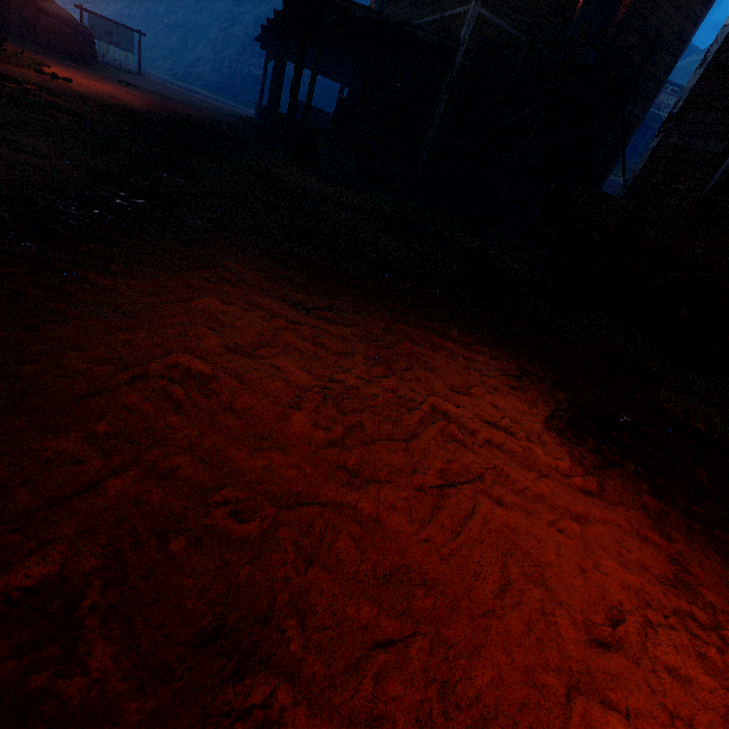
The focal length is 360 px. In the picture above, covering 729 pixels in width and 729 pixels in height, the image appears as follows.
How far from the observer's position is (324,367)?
2.12 m

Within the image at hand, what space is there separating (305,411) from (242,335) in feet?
2.31

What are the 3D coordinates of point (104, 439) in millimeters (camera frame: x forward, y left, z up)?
(1311, 936, -268)

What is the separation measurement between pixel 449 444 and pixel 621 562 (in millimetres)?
875

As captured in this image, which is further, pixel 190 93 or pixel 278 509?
pixel 190 93

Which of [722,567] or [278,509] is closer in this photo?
[278,509]

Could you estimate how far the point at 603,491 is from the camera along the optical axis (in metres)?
2.01

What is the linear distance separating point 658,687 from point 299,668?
3.89 ft

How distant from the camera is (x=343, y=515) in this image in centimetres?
136

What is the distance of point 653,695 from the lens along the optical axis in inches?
45.7

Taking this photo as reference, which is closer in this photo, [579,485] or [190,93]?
[579,485]

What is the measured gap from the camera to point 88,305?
192 centimetres

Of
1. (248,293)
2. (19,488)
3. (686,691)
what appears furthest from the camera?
(248,293)

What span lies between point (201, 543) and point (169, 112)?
14035 millimetres

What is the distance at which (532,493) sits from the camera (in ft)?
5.90

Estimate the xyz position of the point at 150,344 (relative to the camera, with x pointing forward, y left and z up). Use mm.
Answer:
(1810, 1060, 99)

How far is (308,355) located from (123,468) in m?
1.15

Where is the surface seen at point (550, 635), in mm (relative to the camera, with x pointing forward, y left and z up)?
(1225, -626, -909)

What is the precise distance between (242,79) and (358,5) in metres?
47.1

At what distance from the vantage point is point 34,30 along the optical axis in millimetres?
14820

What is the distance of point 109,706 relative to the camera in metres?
0.79

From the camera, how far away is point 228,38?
47469mm

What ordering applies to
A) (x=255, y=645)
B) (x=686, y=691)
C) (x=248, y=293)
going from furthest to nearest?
(x=248, y=293)
(x=686, y=691)
(x=255, y=645)
